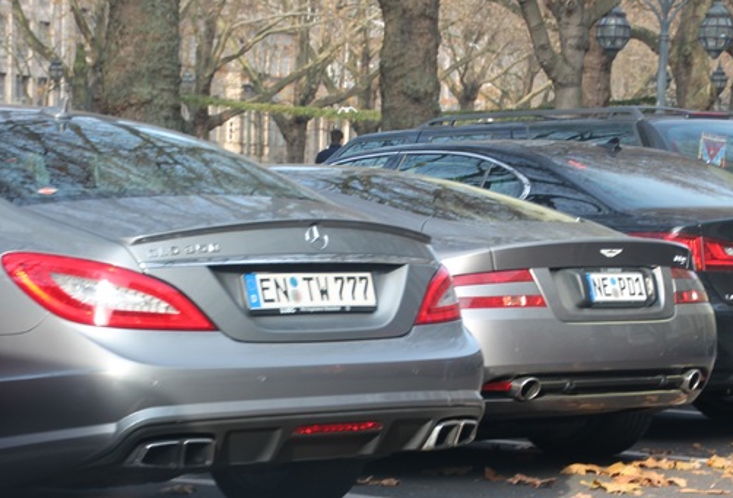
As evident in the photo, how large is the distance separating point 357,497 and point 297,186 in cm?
153

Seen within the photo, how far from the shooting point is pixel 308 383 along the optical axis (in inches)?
360

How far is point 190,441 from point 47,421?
43cm

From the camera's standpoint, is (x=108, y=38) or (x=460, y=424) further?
(x=108, y=38)

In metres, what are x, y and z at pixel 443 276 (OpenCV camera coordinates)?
(0.26, 0.10, 10.23)

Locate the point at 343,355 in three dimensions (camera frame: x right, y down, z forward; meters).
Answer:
(-0.07, 0.34, 9.34)

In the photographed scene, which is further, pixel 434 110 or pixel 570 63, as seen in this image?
pixel 570 63

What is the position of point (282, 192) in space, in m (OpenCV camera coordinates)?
(-0.30, -0.20, 10.64)

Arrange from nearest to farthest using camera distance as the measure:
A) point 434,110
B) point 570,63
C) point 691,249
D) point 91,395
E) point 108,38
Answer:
point 91,395 < point 691,249 < point 108,38 < point 434,110 < point 570,63

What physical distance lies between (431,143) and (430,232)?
4348mm

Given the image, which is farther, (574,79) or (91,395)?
(574,79)

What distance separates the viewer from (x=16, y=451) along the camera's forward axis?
8.93m

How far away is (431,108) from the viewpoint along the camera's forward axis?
33039mm

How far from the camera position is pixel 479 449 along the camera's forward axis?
1470 centimetres

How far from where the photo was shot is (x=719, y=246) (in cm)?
1416

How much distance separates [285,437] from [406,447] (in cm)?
78

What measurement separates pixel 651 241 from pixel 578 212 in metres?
2.16

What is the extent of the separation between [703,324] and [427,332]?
3.26 metres

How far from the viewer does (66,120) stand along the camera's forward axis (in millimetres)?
10857

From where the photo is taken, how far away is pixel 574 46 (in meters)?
43.0

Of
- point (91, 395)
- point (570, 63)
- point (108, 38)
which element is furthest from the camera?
point (570, 63)

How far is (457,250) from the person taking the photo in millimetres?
12100

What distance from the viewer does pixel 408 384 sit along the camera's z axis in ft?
31.5
